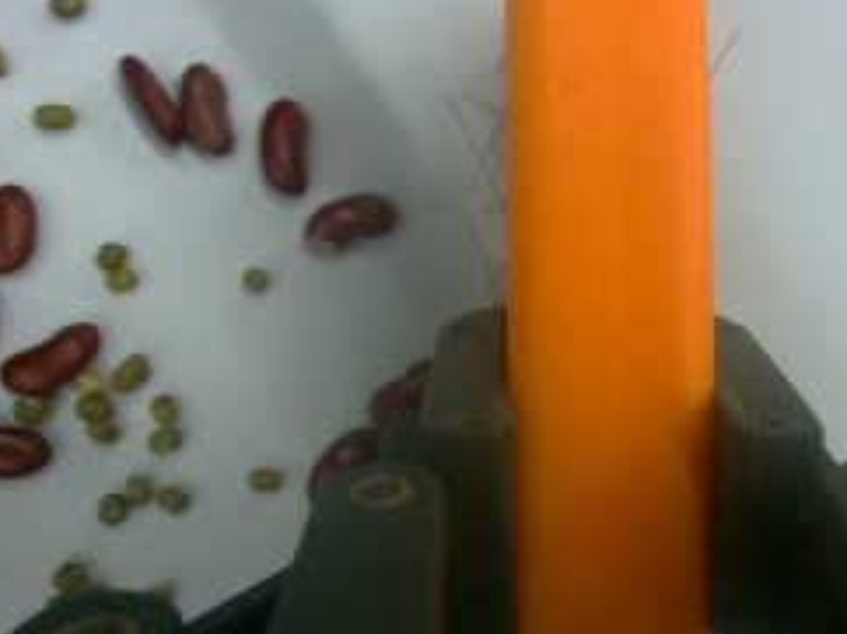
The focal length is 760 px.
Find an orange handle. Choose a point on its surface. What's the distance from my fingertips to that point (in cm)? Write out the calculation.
Where the fingertips would meet: pixel (591, 426), depth ~ 11.2 cm
Orange handle: pixel (607, 22), depth ~ 6.6 cm
Ahead = object depth - fingertip depth = 6.6 - 11.2 = -4.6 cm
Right of the fingertips ~ -0.2 cm
Down from the fingertips ~ -3.8 cm
Straight-line distance = sqrt(ahead**2 + right**2 + down**2) = sqrt((-4.6)**2 + (-0.2)**2 + (-3.8)**2) = 6.0 cm
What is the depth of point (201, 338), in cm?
13.2
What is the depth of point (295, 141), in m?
0.138
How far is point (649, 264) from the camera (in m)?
0.066
